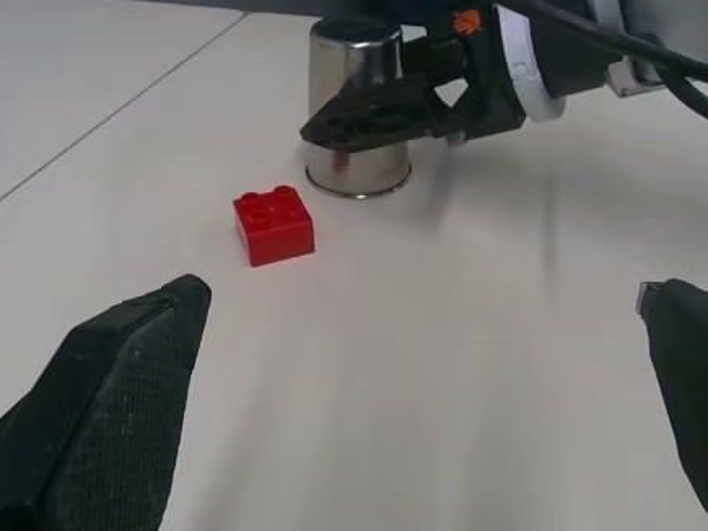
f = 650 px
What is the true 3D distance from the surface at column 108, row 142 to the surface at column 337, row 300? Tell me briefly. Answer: Best guess: 0.203 m.
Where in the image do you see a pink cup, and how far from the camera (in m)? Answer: I can't spot any pink cup.
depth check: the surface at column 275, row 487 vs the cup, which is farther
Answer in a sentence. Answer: The cup is further.
